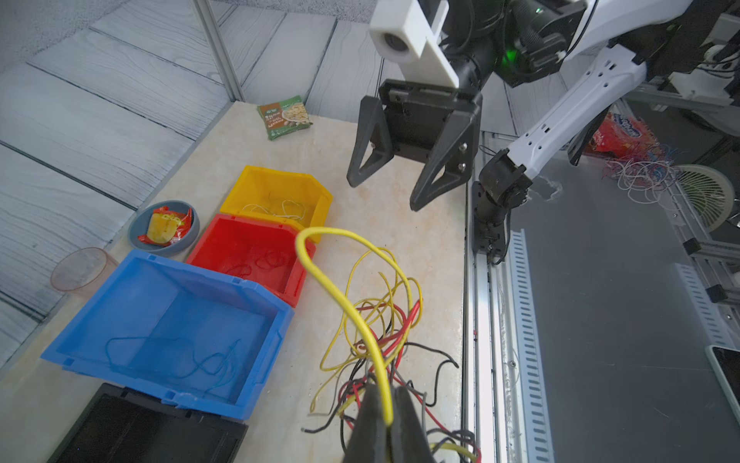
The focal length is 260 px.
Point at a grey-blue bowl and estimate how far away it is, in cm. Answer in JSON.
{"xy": [140, 225], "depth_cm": 48.9}
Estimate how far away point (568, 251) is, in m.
0.557
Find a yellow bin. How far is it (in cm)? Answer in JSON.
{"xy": [271, 195], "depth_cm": 57.6}
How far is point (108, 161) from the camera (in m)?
0.500
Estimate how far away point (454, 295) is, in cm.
49.5
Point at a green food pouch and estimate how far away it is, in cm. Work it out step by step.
Pixel: (283, 114)
Endpoints: (265, 123), (305, 109)
Span in pixels = √((305 - 265)² + (123 - 109)²) = 42 px
True span ≈ 11.8 cm
Distance from the camera = focal length · true span / span in pixels = 260 · 11.8 / 42 = 73.0 cm
